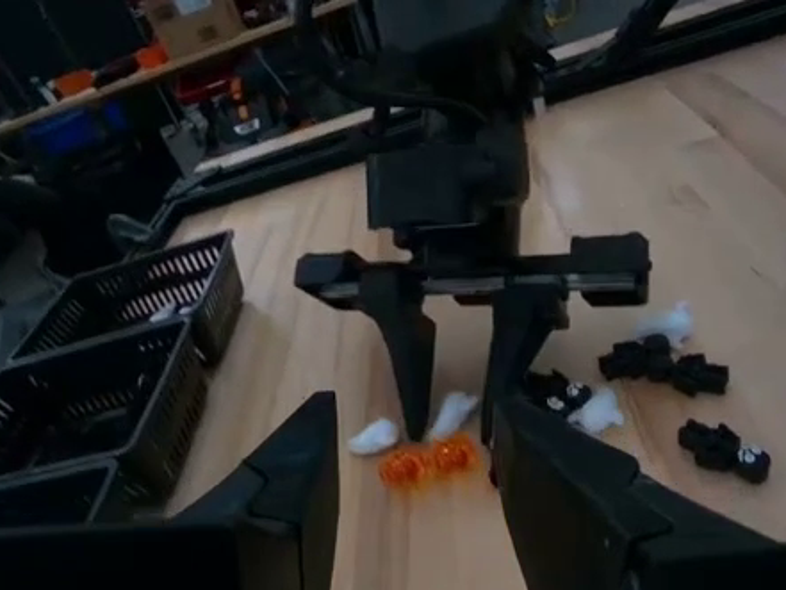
To head to the black basket at x=179, y=278, should the dark bin at x=72, y=496 move down or up in the image? Answer in JSON.
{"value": "up"}
To be at the dark bin at x=72, y=496, must the black basket at x=179, y=278 go farther from the camera or closer to it? Answer in JSON.
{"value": "closer"}
Along the horizontal axis, is the end effector right of the black basket at x=179, y=278? Answer in JSON.
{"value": true}
